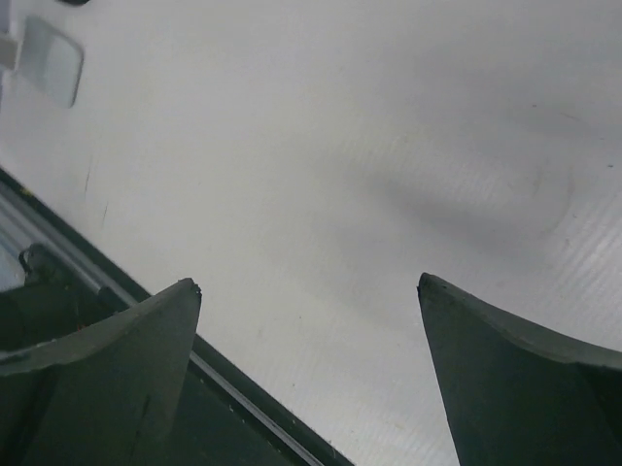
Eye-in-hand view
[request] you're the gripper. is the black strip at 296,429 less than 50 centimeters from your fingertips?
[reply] Yes.
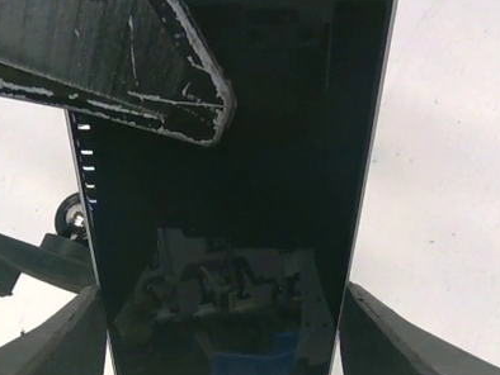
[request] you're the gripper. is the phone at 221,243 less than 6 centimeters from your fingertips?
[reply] Yes.
